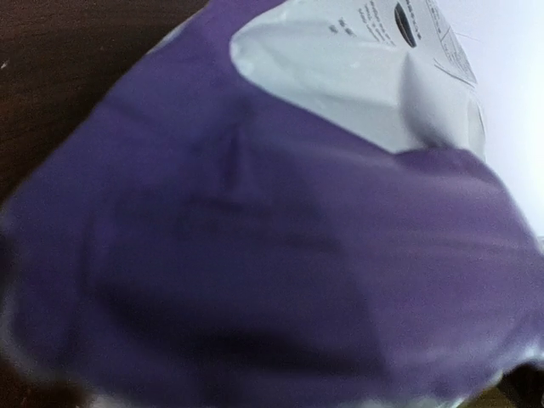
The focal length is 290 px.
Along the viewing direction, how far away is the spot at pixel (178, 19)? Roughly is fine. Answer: The depth is 0.12 metres.
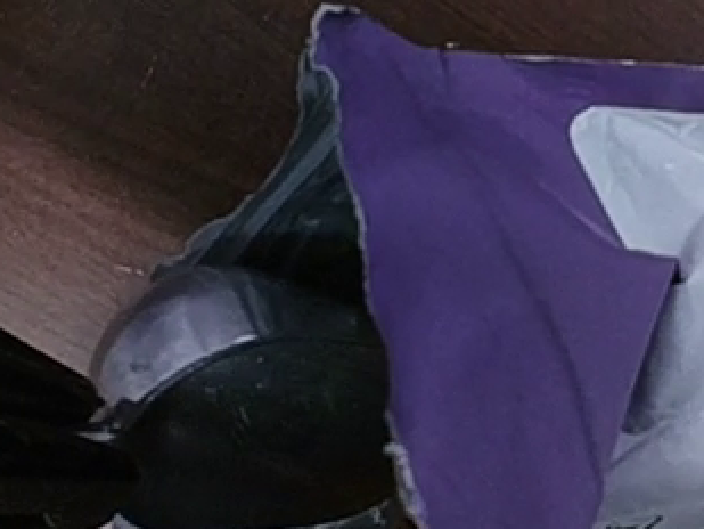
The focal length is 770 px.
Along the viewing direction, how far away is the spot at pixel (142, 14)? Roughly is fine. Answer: The depth is 0.21 metres.
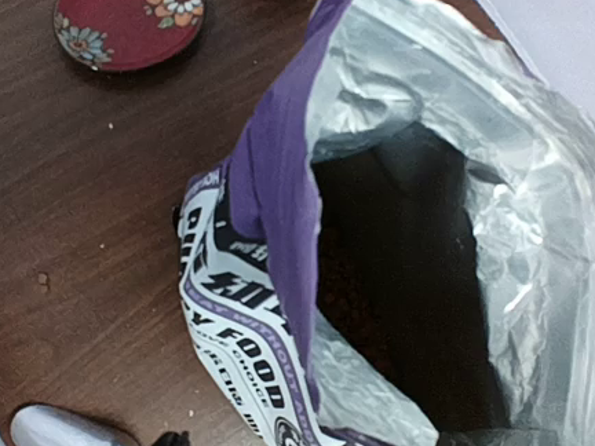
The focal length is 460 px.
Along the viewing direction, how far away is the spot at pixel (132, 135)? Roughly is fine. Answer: The depth is 0.41 metres.
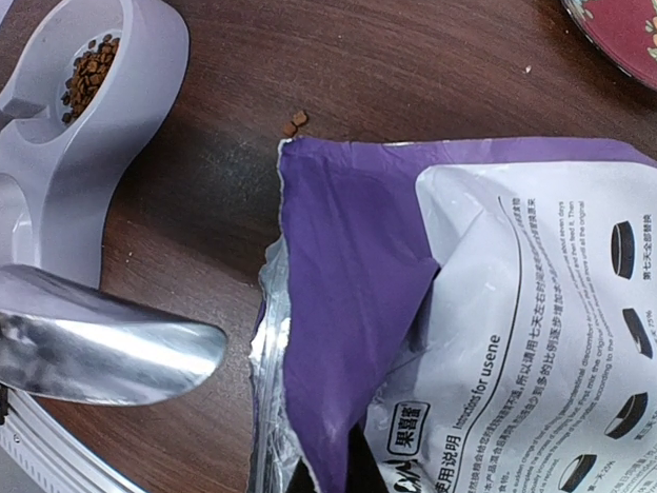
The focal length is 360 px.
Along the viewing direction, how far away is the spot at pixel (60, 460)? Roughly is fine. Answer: The depth is 0.24 metres.
